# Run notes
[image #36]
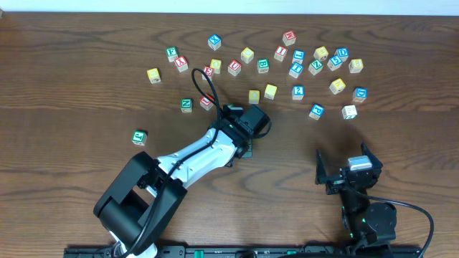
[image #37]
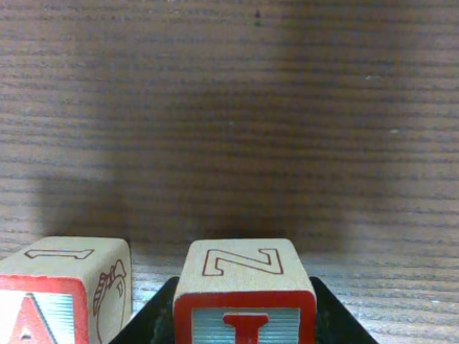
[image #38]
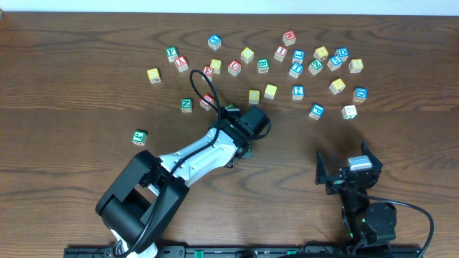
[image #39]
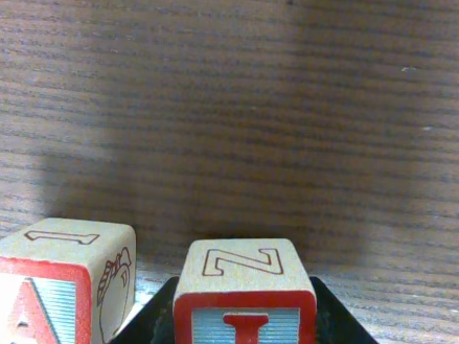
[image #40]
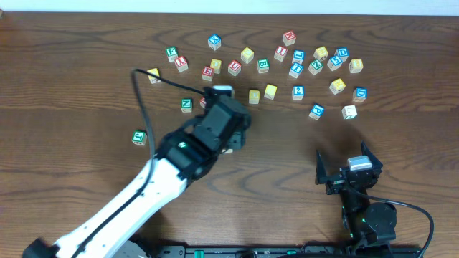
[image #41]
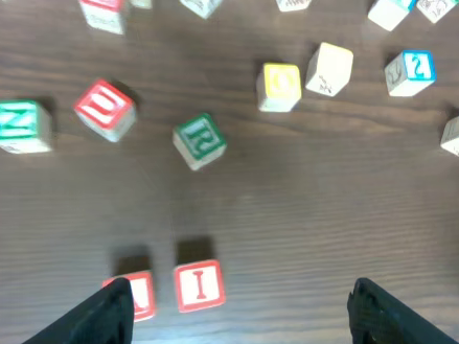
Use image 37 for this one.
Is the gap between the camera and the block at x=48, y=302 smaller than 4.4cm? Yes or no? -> No
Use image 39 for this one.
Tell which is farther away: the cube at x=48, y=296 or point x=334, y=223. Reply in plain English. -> Probably point x=334, y=223.
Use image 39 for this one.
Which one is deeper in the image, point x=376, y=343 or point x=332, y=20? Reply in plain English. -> Point x=332, y=20, it's more distant.
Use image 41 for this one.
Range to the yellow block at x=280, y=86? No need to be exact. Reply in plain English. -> About 28cm.
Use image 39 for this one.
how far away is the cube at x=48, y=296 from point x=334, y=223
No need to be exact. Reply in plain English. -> I get 8cm.
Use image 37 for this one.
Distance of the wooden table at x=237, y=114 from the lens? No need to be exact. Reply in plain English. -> 10cm from the camera.
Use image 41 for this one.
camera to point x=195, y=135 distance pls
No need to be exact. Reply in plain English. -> That's 26cm.
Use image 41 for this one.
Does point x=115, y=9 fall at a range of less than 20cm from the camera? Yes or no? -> No
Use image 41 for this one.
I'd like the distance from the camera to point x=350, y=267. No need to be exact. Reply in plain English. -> It's roughly 28cm from the lens.
